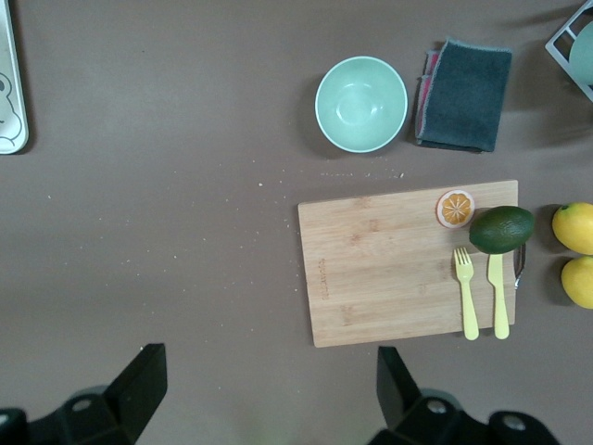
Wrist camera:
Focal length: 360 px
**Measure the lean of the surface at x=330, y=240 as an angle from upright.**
89°

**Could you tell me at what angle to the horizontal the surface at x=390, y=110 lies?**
55°

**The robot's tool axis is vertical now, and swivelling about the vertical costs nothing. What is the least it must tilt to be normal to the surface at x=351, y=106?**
4°

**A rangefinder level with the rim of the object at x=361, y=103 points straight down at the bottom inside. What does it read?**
4 centimetres

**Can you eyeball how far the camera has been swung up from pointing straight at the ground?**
12°

